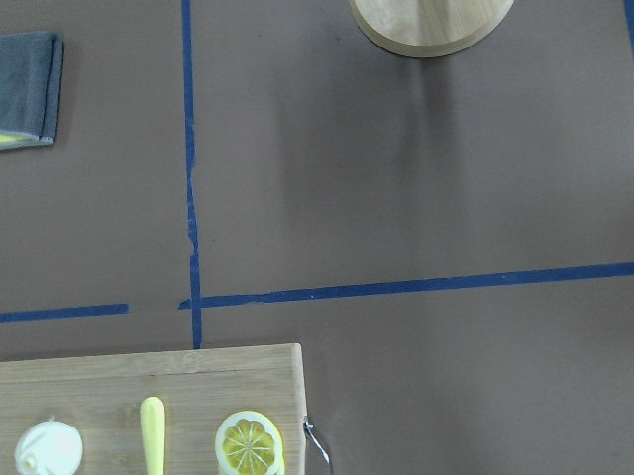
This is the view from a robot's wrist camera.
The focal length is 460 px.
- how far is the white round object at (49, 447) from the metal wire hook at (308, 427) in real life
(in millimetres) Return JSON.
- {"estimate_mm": 234}
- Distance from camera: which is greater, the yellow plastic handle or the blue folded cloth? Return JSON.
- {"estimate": "blue folded cloth"}
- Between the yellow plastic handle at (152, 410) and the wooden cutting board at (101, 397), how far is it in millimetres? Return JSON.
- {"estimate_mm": 60}
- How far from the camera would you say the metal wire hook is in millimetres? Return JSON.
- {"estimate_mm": 386}
